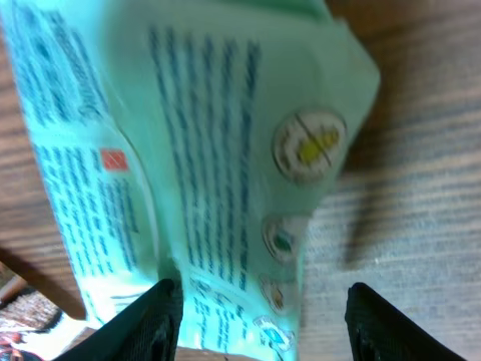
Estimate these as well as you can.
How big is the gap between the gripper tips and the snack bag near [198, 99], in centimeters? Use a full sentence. The distance from the fingertips to the snack bag near [198, 99] is 5.9 cm.
